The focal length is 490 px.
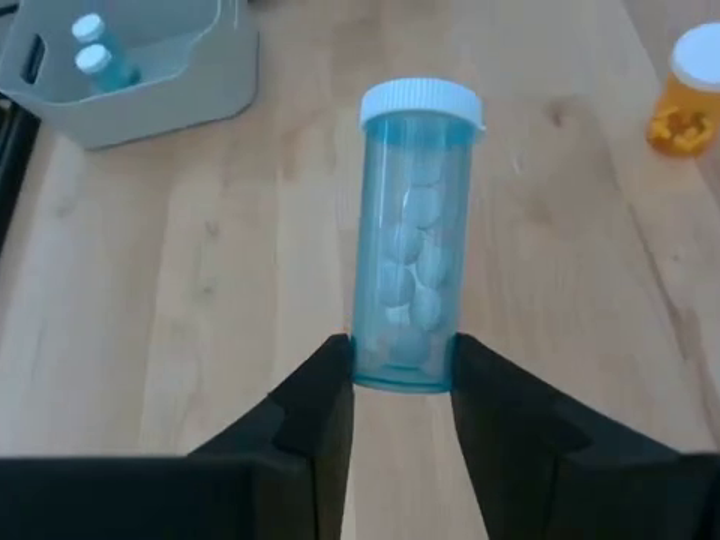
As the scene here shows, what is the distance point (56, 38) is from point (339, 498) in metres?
0.522

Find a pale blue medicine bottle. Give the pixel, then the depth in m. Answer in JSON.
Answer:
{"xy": [411, 240], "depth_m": 0.097}

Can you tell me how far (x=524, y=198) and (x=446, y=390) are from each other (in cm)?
25.1

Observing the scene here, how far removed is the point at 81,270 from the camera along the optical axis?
15.05 inches

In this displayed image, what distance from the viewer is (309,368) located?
0.087 m

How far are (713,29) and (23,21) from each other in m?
0.516

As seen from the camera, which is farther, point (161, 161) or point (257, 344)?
point (161, 161)

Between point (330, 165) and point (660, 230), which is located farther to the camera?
point (330, 165)

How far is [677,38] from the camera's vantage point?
34.9 centimetres

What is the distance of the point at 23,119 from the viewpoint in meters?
0.461

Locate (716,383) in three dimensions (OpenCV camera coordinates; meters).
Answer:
(0.185, 0.059, 0.250)

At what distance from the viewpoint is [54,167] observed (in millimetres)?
443

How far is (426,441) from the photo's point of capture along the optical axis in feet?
0.884

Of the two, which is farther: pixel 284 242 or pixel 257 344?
pixel 284 242

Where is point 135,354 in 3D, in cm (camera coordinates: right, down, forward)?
(-15.6, 5.9, 33.7)

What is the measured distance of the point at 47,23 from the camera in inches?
17.20

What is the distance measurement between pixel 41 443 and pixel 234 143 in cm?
26.1

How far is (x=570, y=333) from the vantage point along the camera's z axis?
27.7 cm
